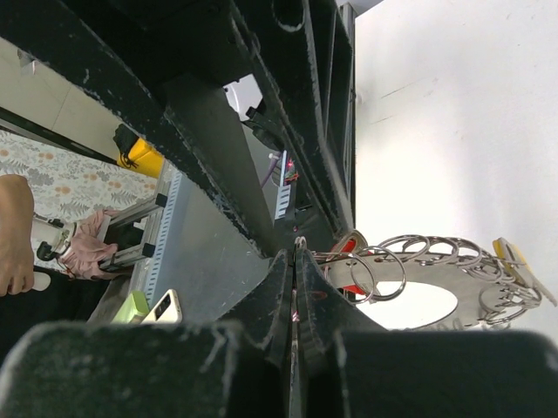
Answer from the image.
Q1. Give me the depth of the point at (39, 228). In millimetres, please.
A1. 1005 millimetres.

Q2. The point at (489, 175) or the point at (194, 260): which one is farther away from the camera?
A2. The point at (194, 260).

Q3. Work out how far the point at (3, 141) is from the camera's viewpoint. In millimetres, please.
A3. 2192 millimetres.

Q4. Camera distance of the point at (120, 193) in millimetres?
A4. 2448 millimetres.

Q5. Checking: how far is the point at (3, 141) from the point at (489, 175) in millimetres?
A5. 2558 millimetres.

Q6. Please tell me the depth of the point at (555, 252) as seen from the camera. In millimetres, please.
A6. 313 millimetres.

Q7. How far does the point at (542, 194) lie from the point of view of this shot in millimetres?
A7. 338 millimetres.

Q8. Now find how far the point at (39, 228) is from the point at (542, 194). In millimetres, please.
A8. 1097 millimetres.

